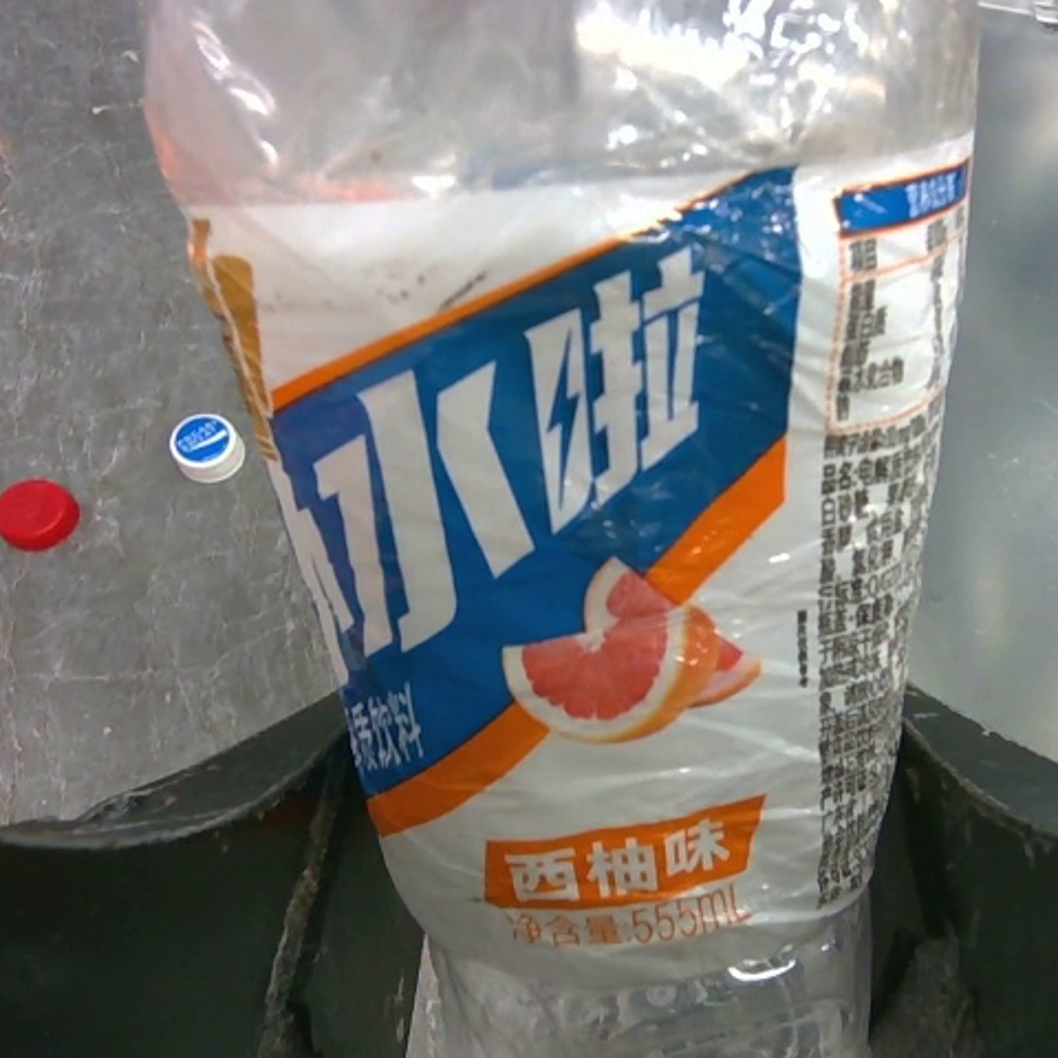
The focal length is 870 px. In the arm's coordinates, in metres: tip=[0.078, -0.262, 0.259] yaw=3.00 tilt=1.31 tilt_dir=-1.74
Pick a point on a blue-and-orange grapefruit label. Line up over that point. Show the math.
Blue-and-orange grapefruit label: at (609, 552)
Spot straight below the gripper: (631, 645)
Error right in the image ≈ -0.010 m
Error up in the image ≈ -0.020 m (measured parallel to the ground, though from here the point appears above the landing spot)
Image right, in the arm's axes = (cos(yaw), sin(yaw)) = (cos(3.00), sin(3.00)) = (-0.990, 0.141)
Image up, in the arm's axes = (-sin(yaw), cos(yaw)) = (-0.141, -0.990)
Move = error right × image right + error up × image up = -0.010 × (-0.990, 0.141) + (-0.020) × (-0.141, -0.990) = (0.013, 0.018) m
Goal = tip + move = (0.078, -0.262) + (0.013, 0.018) = (0.091, -0.244) m
Length of the move = √(0.013² + 0.018²) = 0.022 m
Lined up already (within 0.02 m)? 0.022 ≥ 0.02, so no
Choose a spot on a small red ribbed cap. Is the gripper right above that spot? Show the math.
Small red ribbed cap: at (36, 514)
Spot straight below the gripper: (631, 645)
Error right in the image ≈ -0.246 m
Error up in the image ≈ 0.125 m
Image right, in the arm's axes = (cos(yaw), sin(yaw)) = (cos(3.00), sin(3.00)) = (-0.990, 0.141)
Image up, in the arm's axes = (-sin(yaw), cos(yaw)) = (-0.141, -0.990)
Move = error right × image right + error up × image up = -0.246 × (-0.990, 0.141) + 0.125 × (-0.141, -0.990) = (0.226, -0.158) m
Goal = tip + move = (0.078, -0.262) + (0.226, -0.158) = (0.304, -0.420) m
Length of the move = √(0.226² + (-0.158)²) = 0.276 m
Lined up (within 0.02 m)? 0.276 ≥ 0.02, so no
